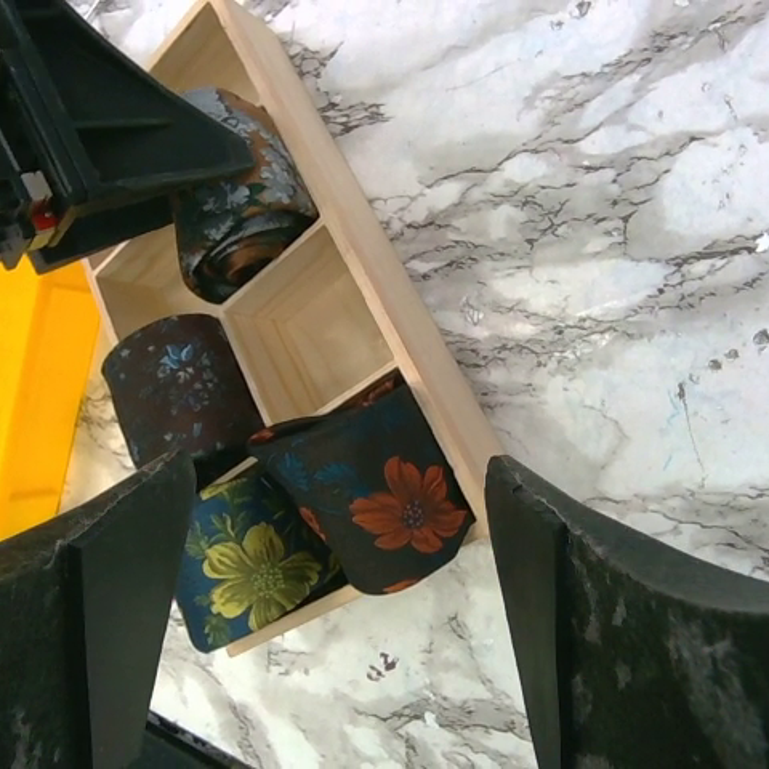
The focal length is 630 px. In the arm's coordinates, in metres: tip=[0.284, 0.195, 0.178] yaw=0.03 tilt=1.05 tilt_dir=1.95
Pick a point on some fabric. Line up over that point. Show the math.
Fabric: pixel (236, 223)
Spot straight below the gripper: (534, 454)
Gap right in the picture ≈ -0.095 m
Gap up in the picture ≈ 0.100 m
Picture right, in the arm's axes = (cos(yaw), sin(yaw)) = (cos(0.03), sin(0.03)) = (1.000, 0.030)
Picture up, in the arm's axes = (-sin(yaw), cos(yaw)) = (-0.030, 1.000)
Move = gap right * picture right + gap up * picture up = -0.095 * (1.000, 0.030) + 0.100 * (-0.030, 1.000) = (-0.098, 0.097) m
New position = tip + move = (0.284, 0.195) + (-0.098, 0.097) = (0.186, 0.292) m
Length of the move = sqrt((-0.098)^2 + 0.097^2) = 0.138 m
Already lined up (within 0.02 m)? 0.138 >= 0.02, so no
